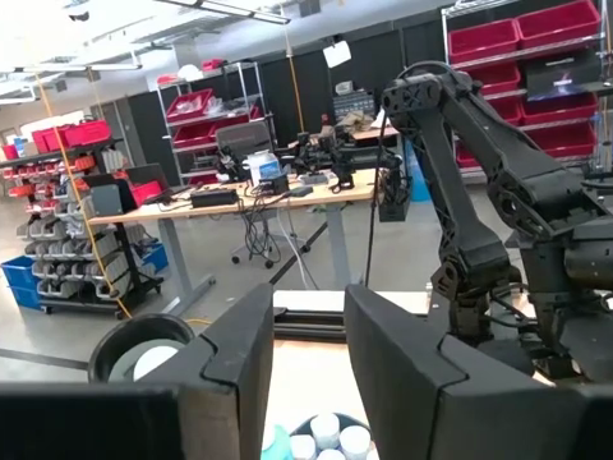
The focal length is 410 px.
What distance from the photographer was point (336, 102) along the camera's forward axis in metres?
4.653

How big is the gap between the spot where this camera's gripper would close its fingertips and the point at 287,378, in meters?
0.563

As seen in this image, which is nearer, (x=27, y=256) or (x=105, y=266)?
(x=105, y=266)

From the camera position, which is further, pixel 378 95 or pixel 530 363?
pixel 378 95

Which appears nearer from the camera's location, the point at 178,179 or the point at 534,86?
the point at 534,86

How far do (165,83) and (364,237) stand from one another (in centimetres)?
327.5

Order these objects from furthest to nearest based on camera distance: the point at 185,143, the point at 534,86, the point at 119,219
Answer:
the point at 185,143 → the point at 534,86 → the point at 119,219

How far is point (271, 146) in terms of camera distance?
3.126 metres

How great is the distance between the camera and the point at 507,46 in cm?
376.6

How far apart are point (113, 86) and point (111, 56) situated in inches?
14.15

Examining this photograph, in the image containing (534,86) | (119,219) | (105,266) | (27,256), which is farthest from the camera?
(534,86)

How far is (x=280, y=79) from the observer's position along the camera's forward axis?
4.775 meters

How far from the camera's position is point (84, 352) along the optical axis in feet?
8.209

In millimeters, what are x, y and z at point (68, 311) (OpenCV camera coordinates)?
(-1906, 648, 3132)

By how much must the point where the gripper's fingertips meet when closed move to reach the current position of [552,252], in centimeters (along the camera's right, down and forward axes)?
(25.1, 0.3, 33.5)

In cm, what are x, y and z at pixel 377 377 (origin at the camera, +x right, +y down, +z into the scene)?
(1.4, 2.9, 8.2)

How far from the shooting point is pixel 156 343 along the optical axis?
44.3cm

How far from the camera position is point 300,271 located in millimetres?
3174

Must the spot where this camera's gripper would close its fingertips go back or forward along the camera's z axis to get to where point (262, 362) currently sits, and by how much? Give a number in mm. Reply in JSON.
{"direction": "back", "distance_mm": 27}

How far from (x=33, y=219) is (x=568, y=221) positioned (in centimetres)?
345.3

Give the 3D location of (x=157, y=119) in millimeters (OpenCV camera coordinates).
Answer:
(-1916, -1417, 5158)

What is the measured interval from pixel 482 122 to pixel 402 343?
20.19 inches

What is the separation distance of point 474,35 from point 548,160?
3994mm

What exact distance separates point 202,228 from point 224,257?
46.29 inches

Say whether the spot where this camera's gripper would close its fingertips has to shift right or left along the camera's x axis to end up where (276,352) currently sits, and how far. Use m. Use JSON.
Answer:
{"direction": "left", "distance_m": 0.054}

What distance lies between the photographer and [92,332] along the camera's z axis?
107.33 inches

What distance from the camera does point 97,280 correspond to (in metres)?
2.812
